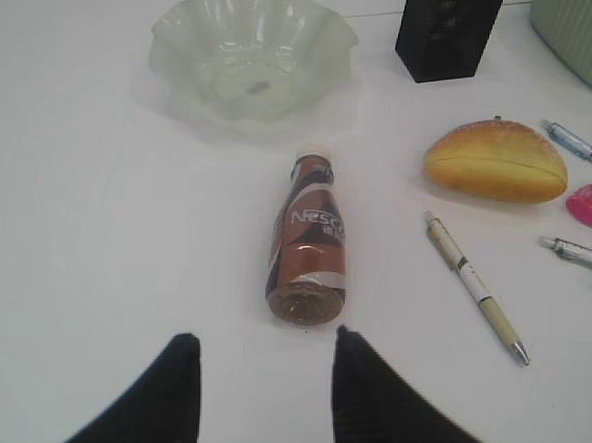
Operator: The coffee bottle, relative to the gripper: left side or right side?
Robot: right
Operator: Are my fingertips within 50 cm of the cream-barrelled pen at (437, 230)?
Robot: yes
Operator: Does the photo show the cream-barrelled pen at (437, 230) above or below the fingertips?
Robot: above
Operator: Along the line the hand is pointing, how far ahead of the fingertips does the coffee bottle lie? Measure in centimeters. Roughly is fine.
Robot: about 23 cm
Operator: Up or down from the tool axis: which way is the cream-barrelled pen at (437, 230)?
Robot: down
